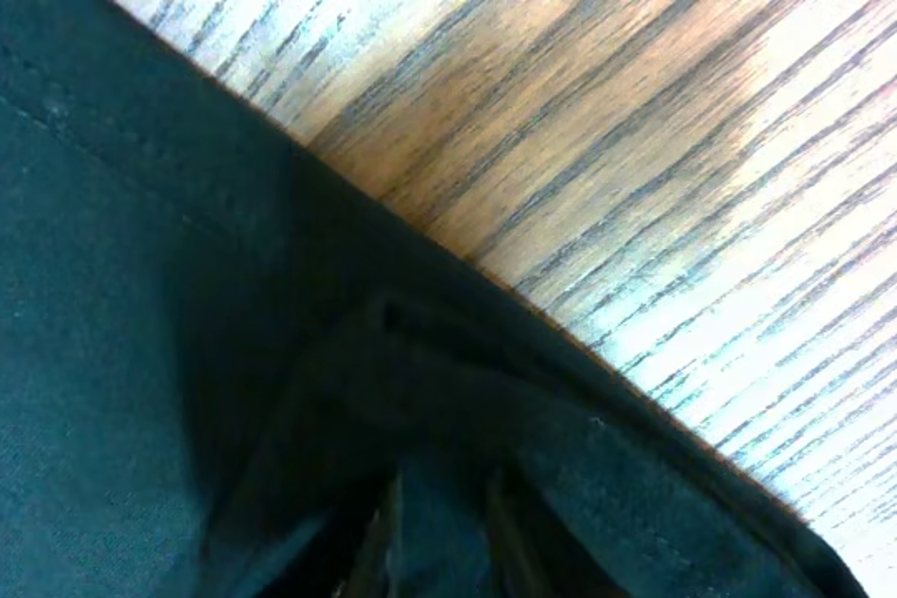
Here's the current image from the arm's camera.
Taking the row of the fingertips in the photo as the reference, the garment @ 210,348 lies above it.
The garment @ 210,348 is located 47 mm from the end effector's fingertips.
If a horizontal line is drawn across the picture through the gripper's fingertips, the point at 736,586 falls below it.
